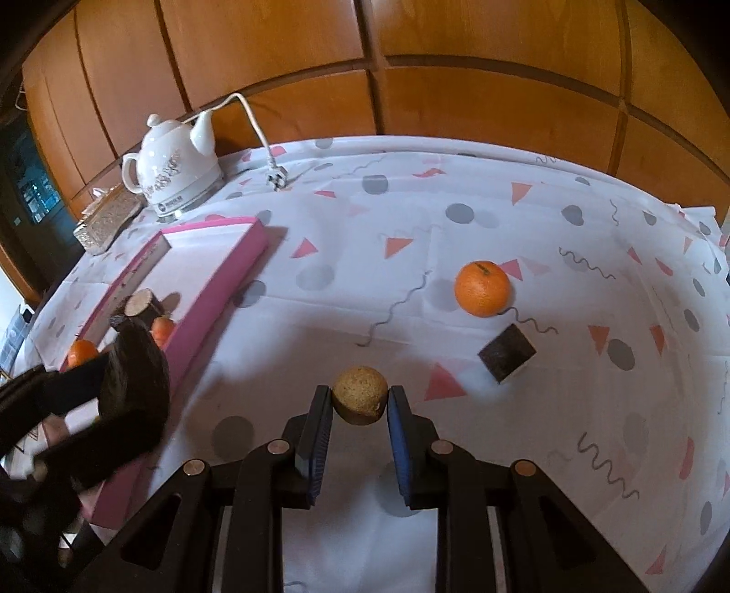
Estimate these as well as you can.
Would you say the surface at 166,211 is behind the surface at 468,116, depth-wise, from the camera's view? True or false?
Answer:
true
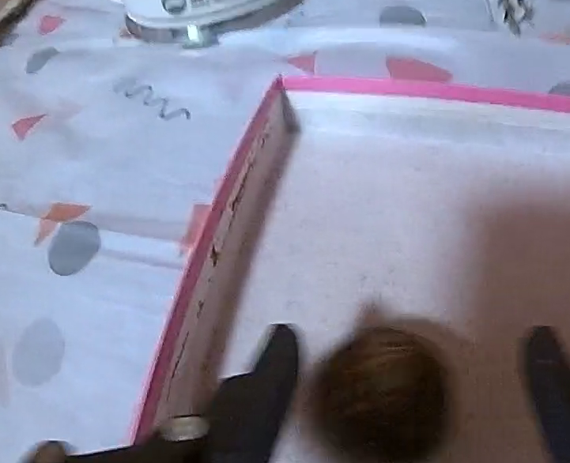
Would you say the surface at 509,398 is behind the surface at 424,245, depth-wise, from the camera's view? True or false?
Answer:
false
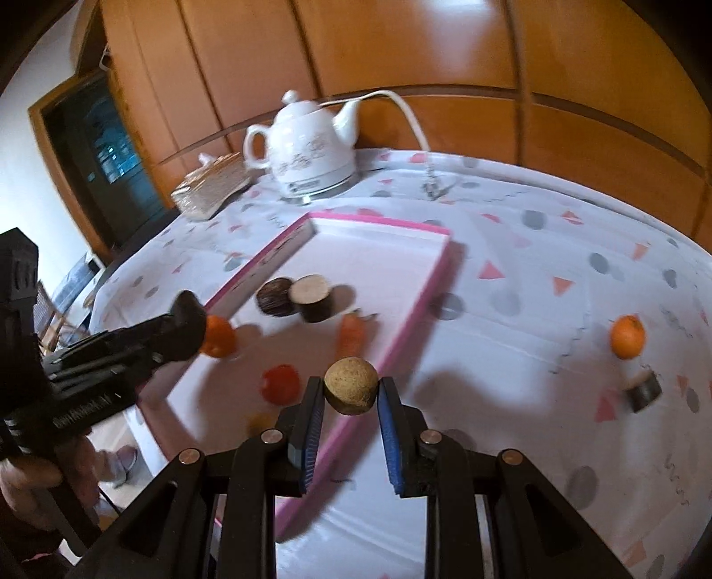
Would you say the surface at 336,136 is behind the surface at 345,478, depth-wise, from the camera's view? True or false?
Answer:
true
